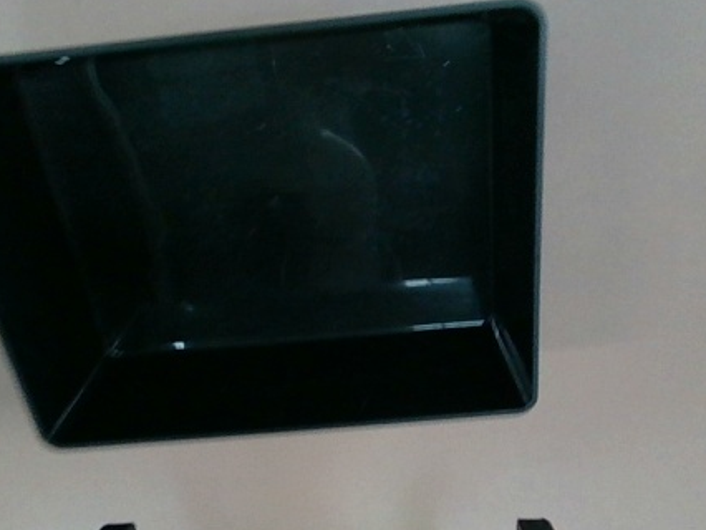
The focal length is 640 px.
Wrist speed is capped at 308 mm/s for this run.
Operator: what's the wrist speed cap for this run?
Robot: The wrist speed cap is 308 mm/s.
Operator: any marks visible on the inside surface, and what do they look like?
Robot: Faint light scuffs and curved streaks
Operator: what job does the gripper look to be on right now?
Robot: Unclear, maybe approaching an empty bin
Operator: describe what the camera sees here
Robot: An empty black rectangular bin sits on a plain pale beige surface, with two small dark tips at the bottom edge of the frame.
Operator: Need to know the nearer one: the spot at pixel 532,317 or the box at 251,229.
Robot: the spot at pixel 532,317
